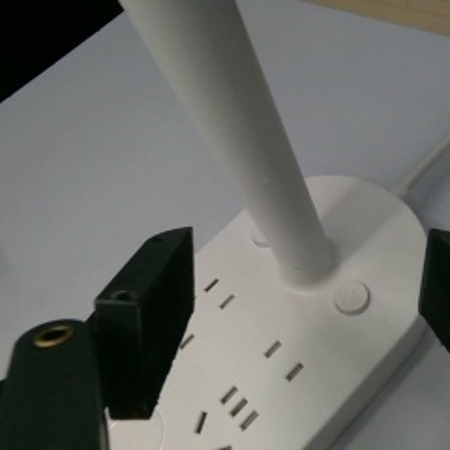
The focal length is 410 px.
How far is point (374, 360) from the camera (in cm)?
15.0
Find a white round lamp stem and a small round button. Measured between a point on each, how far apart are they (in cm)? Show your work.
White round lamp stem: at (246, 141), depth ≈ 10.9 cm
Small round button: at (351, 297), depth ≈ 16.3 cm
Gap across the image ≈ 6.4 cm
Depth gap = 16.3 - 10.9 = 5.4 cm
Total distance = sqrt(gap across the image^2 + depth gap^2) = sqrt(6.4^2 + 5.4^2) = 8.4 cm
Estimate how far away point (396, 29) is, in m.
0.297
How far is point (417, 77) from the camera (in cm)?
26.4
